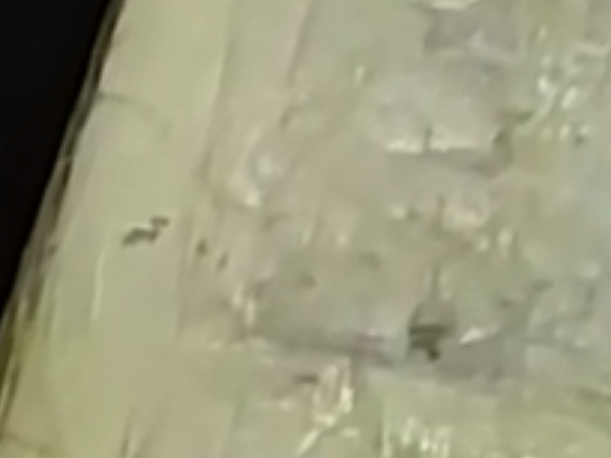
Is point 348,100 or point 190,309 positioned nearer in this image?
point 190,309

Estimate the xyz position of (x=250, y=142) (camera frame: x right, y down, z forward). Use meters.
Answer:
(-0.013, -0.020, 0.461)

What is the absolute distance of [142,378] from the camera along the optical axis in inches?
16.39

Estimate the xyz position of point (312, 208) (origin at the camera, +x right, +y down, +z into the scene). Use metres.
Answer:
(0.002, -0.005, 0.454)

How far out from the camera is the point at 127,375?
41.7 cm

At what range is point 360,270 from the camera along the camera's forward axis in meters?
0.444

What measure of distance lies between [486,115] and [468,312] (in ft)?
0.214

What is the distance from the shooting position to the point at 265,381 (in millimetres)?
420

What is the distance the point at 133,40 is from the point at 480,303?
0.106 meters

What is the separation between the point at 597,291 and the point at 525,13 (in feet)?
0.321

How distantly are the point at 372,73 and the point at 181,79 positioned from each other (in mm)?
49

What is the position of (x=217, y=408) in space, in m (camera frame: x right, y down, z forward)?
(-0.018, 0.036, 0.413)

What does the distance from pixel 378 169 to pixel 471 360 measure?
0.059 meters

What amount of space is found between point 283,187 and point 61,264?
0.181 feet

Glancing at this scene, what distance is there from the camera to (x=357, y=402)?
1.372 feet

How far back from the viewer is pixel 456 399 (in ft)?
1.392

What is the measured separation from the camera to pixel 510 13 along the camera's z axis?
0.519 m

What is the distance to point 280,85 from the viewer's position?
18.90 inches

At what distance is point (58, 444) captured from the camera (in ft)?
1.313
